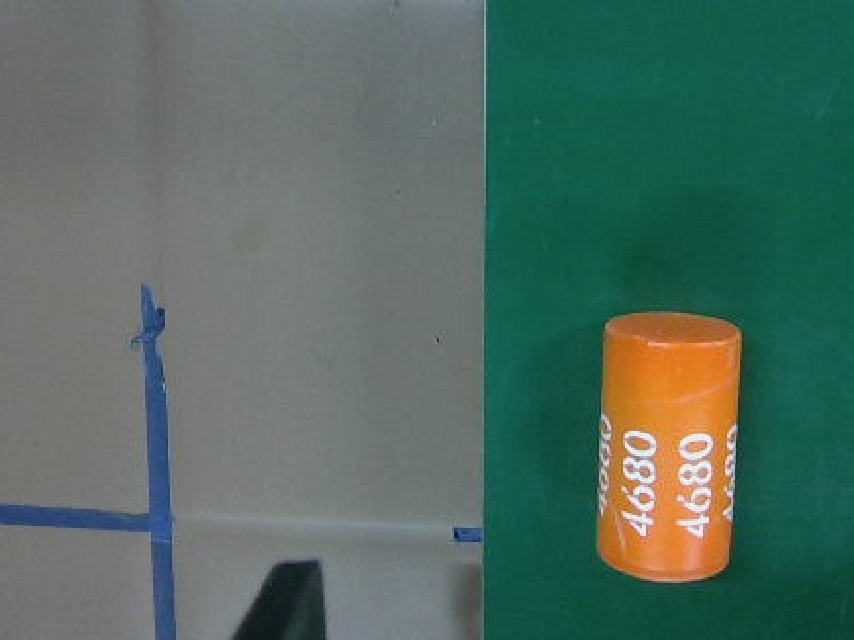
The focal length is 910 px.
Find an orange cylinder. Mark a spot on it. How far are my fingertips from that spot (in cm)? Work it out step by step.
Where the fingertips would meet: pixel (598, 584), depth ≈ 16.0 cm
Orange cylinder: pixel (670, 363), depth ≈ 28.6 cm
Ahead = object depth - fingertip depth = 28.6 - 16.0 = 12.6 cm
Right of the fingertips ≈ 3.2 cm
Down from the fingertips ≈ -2.3 cm
Straight-line distance = √(ahead² + right² + down²) = √(12.6² + 3.2² + (-2.3)²) = 13.2 cm
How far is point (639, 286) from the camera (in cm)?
32.0
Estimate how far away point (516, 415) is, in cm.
32.8
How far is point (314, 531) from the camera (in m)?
0.42
